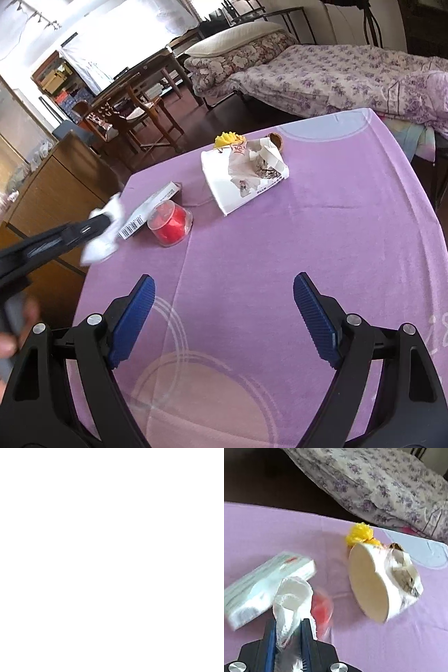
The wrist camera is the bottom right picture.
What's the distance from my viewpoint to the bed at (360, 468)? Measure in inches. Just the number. 33.0
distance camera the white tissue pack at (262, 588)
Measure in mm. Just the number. 182
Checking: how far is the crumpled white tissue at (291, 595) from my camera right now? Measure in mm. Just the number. 129
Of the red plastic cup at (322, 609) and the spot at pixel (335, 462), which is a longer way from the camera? spot at pixel (335, 462)
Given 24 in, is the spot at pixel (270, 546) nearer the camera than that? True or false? True.
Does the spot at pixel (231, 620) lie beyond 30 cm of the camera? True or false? False.
